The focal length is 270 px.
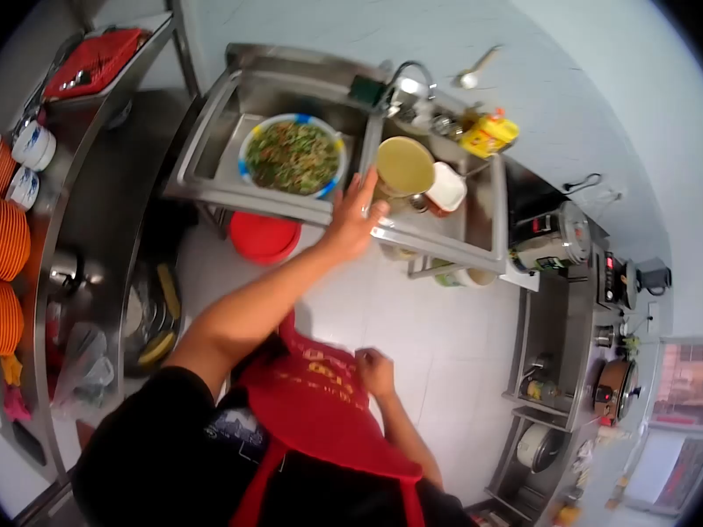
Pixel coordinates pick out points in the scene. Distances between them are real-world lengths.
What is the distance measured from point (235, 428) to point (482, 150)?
1143mm

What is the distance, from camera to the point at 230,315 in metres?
0.330

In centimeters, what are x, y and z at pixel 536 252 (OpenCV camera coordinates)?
(113.3, -8.3, 137.4)

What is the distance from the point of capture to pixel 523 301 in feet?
5.987

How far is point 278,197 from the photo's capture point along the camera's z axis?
76.2cm

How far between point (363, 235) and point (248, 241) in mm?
892

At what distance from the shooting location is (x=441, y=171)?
3.670 ft

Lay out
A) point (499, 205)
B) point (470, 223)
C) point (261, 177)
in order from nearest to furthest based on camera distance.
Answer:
point (261, 177), point (499, 205), point (470, 223)

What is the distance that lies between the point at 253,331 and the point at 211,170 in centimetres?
73.4

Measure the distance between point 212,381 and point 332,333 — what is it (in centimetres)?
121.6

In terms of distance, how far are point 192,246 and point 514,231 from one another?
182.2cm

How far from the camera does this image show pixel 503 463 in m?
1.625

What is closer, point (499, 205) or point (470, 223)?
point (499, 205)

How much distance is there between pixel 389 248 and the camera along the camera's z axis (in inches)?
64.66

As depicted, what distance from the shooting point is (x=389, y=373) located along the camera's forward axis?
1.731 ft

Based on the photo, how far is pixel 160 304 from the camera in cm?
107.4

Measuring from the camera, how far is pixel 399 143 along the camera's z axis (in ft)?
3.083

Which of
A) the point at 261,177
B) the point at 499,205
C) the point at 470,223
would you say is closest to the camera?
the point at 261,177

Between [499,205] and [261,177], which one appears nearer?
[261,177]

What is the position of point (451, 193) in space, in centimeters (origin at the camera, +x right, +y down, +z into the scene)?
(44.9, -31.7, 112.5)

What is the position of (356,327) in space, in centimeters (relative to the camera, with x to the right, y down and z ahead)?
(2.9, 35.7, 149.0)

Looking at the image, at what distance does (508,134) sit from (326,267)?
2.905 ft
